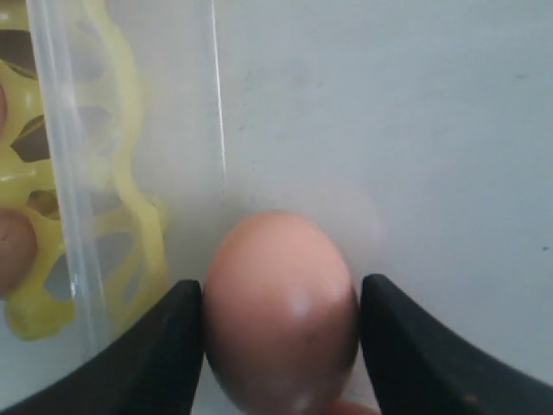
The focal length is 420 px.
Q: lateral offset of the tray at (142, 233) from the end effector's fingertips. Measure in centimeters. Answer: 4.2 centimeters to the left
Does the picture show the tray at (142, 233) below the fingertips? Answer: no
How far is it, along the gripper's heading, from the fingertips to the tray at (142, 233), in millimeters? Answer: 18 millimeters
